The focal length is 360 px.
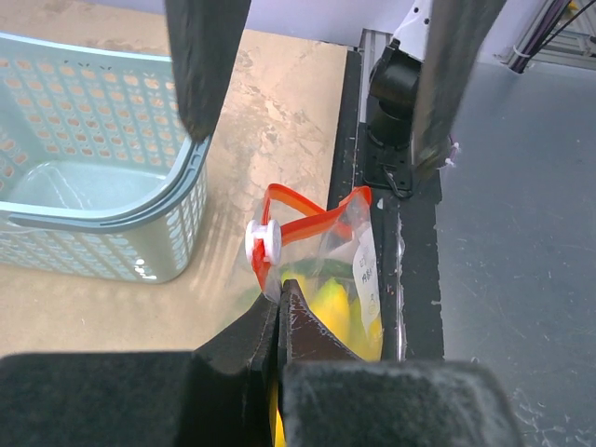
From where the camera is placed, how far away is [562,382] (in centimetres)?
38.3

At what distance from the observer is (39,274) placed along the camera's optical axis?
39.7cm

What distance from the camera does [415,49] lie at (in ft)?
1.339

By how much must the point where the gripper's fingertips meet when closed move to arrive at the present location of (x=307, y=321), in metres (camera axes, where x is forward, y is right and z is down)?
(-0.050, 0.010, 0.001)

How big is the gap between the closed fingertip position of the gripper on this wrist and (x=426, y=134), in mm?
87

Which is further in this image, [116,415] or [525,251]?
[525,251]

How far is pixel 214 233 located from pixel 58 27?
20.66 inches

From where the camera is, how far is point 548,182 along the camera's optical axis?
0.537 meters

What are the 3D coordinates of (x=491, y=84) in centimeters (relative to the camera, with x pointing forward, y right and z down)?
(65.6, 34.5, -26.1)

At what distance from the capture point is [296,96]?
60.1cm

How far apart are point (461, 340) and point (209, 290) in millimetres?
285

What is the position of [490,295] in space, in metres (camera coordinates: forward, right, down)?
(0.430, 0.224, 0.082)

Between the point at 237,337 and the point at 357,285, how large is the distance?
14.1 centimetres

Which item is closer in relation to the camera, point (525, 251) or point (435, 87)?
point (435, 87)

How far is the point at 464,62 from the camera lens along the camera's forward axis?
0.076 metres

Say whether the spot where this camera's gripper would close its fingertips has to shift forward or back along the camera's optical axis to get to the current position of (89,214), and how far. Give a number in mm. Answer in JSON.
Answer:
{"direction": "forward", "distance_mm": 101}

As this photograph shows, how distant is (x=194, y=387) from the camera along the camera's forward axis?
0.036m

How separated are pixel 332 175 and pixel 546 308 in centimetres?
31.4

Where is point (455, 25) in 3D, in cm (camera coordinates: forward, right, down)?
(7.5, 3.2, -4.2)

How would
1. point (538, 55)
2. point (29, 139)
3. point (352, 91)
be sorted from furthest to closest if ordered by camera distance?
point (538, 55)
point (352, 91)
point (29, 139)

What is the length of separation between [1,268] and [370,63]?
2.074ft

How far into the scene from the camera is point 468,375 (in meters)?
0.032

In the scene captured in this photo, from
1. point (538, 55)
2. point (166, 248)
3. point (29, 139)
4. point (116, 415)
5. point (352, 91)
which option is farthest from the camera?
point (538, 55)

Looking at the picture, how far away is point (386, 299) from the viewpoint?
0.417 m

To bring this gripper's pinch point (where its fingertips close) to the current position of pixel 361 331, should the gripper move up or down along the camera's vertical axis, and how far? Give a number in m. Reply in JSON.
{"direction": "down", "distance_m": 0.039}

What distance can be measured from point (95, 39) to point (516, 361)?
0.802 meters
